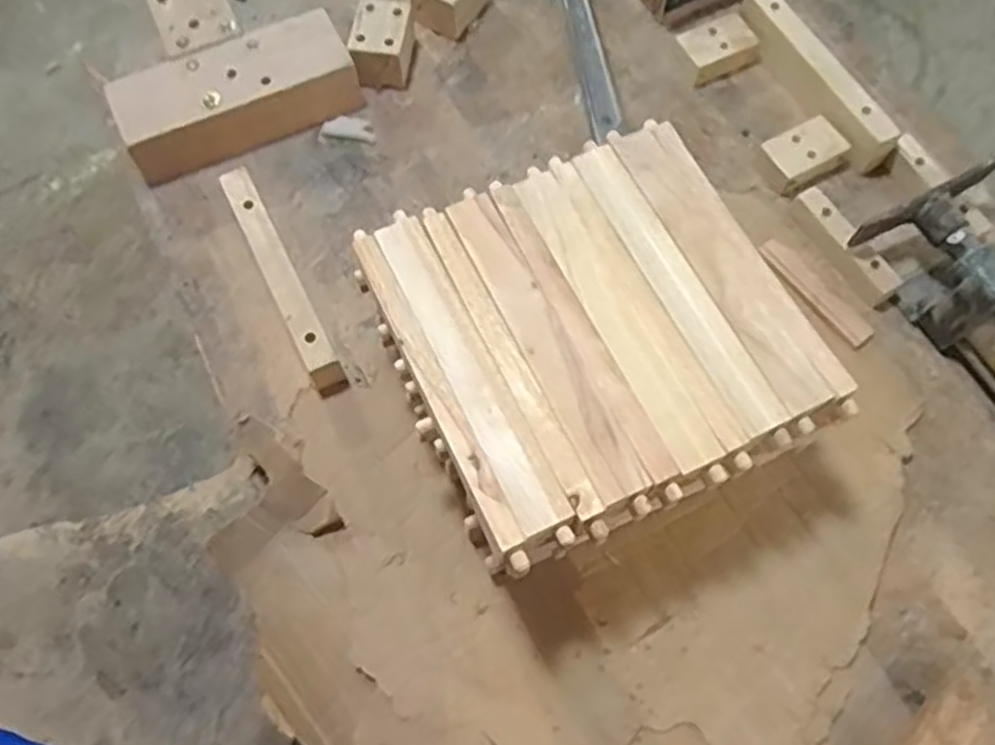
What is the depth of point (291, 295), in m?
0.690
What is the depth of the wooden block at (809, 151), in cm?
76.8
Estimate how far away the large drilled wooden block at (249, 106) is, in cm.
77.5
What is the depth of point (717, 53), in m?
0.798
